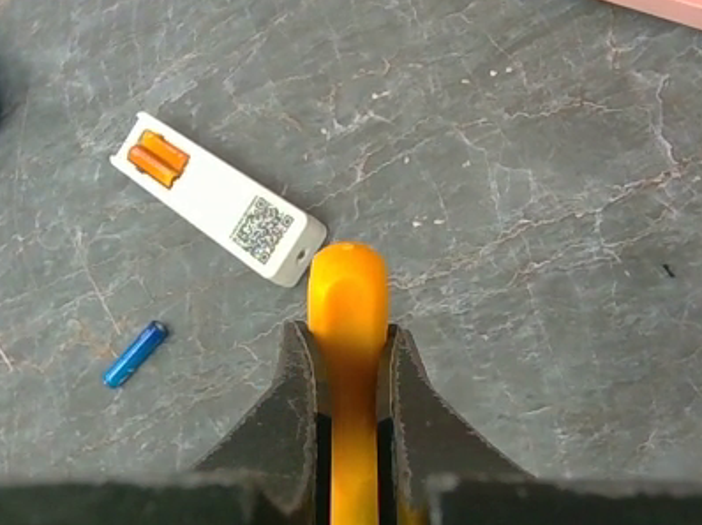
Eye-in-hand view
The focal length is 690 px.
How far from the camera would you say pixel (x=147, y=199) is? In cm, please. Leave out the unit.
40.1

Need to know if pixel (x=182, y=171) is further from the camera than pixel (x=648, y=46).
Yes.

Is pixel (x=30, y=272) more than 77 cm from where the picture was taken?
No.

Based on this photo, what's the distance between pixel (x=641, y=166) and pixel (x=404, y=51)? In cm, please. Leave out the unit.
13.2

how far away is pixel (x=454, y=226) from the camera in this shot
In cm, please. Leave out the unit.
29.8

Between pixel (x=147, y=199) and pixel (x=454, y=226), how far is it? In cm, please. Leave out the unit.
19.3

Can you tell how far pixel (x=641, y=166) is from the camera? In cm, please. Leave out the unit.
26.6

